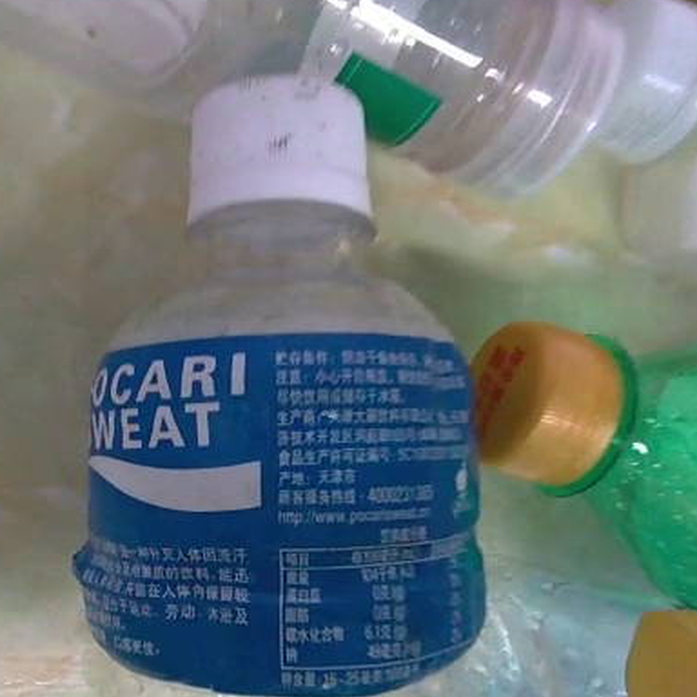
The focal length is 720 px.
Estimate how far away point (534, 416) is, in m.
0.13
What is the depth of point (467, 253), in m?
0.17
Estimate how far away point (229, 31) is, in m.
0.15
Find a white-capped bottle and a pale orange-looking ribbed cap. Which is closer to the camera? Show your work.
White-capped bottle: at (278, 565), depth ~ 8.9 cm
Pale orange-looking ribbed cap: at (549, 392), depth ~ 12.5 cm
Depths: 8.9 < 12.5
Answer: white-capped bottle
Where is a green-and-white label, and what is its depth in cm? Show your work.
Position in the image: (396, 106)
Opposite edges: (335, 79), (422, 126)
Size in pixels = sqrt((422 - 335)**2 + (126 - 79)**2) = 99 px
Real size ~ 1.8 cm
Depth = focal length * real size / size in pixels = 720 * 1.8 / 99 = 13.1 cm
